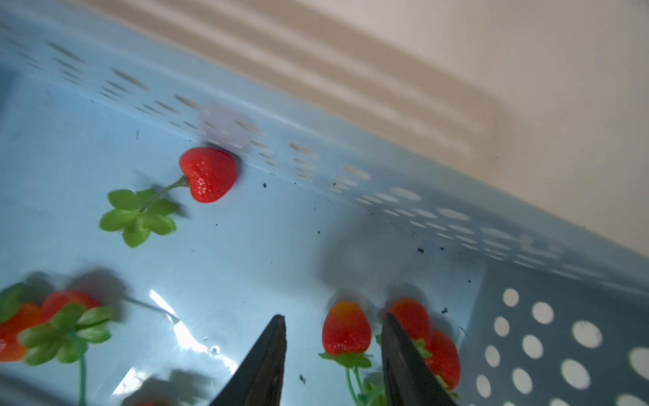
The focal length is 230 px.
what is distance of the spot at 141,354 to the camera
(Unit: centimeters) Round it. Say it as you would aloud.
twelve centimetres
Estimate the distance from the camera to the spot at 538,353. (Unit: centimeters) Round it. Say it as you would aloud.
ten centimetres
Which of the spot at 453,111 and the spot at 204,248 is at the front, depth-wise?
the spot at 204,248
